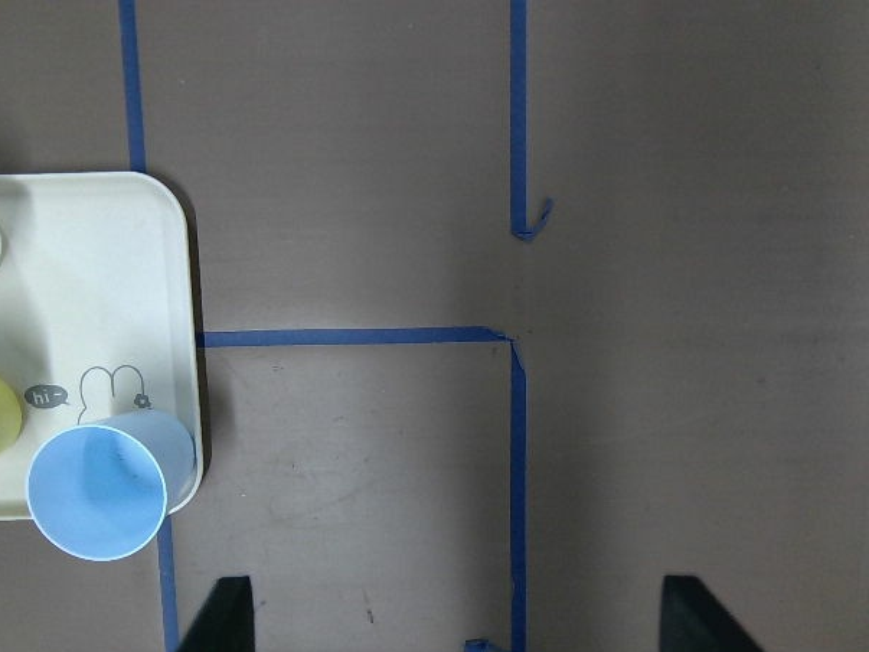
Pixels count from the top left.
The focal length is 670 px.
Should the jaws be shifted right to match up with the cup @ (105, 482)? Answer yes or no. no
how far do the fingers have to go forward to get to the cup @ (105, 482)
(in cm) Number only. 25.8
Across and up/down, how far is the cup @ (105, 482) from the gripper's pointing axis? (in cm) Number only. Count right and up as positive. [-20.9, -5.7]
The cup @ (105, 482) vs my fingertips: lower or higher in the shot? higher
